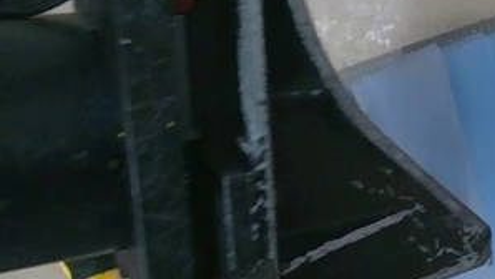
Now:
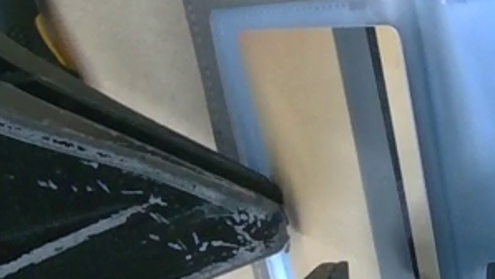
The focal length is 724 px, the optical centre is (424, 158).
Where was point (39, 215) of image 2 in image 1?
moved
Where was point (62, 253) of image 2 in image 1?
moved
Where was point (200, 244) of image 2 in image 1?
moved
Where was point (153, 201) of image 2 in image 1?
moved
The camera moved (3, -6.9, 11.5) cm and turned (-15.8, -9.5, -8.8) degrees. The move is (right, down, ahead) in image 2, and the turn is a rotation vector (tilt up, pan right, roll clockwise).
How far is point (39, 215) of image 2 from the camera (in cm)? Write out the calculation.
In image 1: it moved, so can't triangulate
Depth by eye ≈ 14.1 cm
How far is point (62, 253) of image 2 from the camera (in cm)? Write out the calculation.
In image 1: it moved, so can't triangulate
Depth by eye ≈ 14.6 cm
